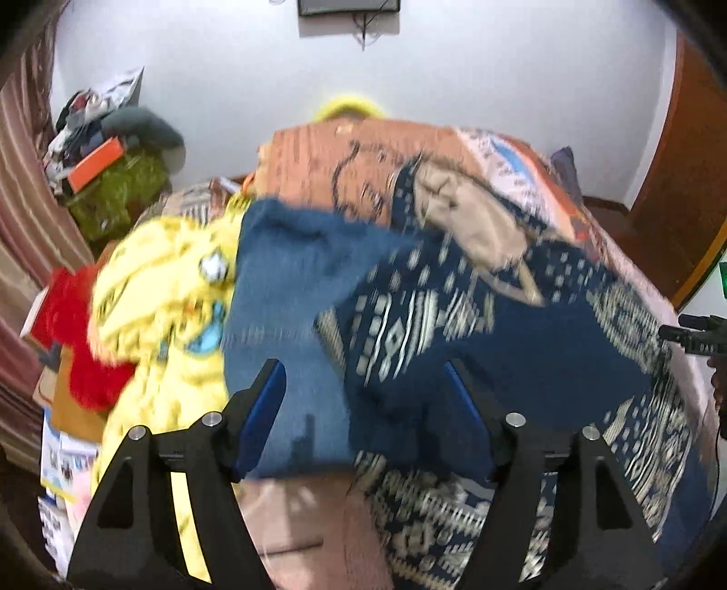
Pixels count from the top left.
Quick one: depth of the point at (346,508)? A rough figure will do.
Looks like 20 cm.
Quick one: depth of the yellow patterned clothing at pixel (154,290)? A rough figure will do.
Looks like 28 cm.
Quick one: depth of the point at (422,332)? A rough figure will do.
Looks like 22 cm.
Quick one: depth of the point at (516,241)? A rough figure will do.
Looks like 34 cm.
Quick one: depth of the point at (280,73)? A rough figure will do.
Looks like 88 cm.
Quick one: depth of the point at (566,313)? A rough figure will do.
Looks like 25 cm.
Tell me the distance from the camera to the point at (304,238). A rough figure will do.
I'd estimate 28 cm.
